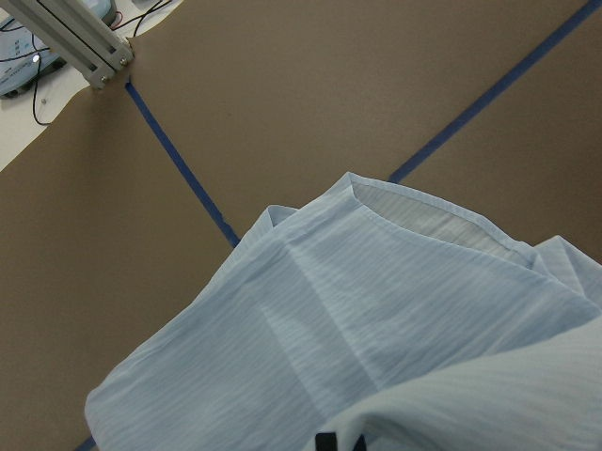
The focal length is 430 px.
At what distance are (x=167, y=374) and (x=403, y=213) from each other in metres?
0.236

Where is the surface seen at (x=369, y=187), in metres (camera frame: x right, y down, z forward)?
(0.056, -0.030, 0.361)

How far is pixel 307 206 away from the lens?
377mm

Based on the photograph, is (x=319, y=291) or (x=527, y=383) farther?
(x=319, y=291)

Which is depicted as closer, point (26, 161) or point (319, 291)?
point (319, 291)

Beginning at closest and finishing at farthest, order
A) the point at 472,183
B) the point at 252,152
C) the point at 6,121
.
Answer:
1. the point at 472,183
2. the point at 252,152
3. the point at 6,121

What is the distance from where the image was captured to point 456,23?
39.1 centimetres

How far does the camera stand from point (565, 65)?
13.30 inches

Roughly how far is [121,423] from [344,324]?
210mm

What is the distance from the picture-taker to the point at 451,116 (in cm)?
35.9

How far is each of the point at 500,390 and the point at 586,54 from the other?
0.932 ft

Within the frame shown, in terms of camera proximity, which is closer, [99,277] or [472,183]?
[472,183]

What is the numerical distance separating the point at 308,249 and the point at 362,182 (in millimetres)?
72

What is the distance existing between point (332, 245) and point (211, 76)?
26.5cm

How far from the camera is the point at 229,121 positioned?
455 millimetres

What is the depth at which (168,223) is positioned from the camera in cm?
43.6

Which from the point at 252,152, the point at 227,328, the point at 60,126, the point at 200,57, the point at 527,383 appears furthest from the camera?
the point at 60,126

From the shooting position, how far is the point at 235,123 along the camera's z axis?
451mm

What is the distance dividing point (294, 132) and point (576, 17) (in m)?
0.251

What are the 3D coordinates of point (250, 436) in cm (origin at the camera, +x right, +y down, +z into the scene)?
(-3.8, 15.7, 32.1)

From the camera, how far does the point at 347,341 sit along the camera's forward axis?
1.042 feet

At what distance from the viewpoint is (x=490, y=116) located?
34.6cm

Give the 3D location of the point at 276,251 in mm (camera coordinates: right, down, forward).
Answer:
(-22, 23, 370)
